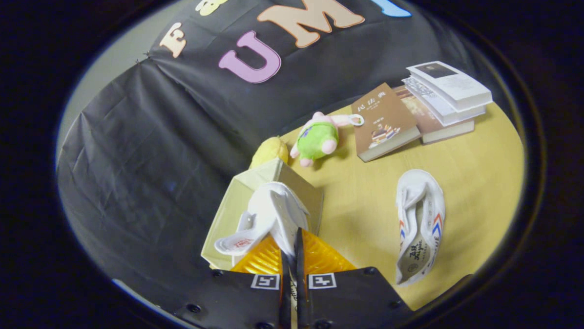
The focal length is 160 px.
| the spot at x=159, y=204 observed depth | 66.5 cm |
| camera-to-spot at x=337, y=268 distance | 7.4 cm |
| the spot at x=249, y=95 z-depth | 86.7 cm |
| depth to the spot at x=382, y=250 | 22.3 cm |
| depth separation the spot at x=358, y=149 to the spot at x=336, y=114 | 27.2 cm |
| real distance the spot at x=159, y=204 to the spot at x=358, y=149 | 102.2 cm |
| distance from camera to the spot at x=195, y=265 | 63.3 cm |
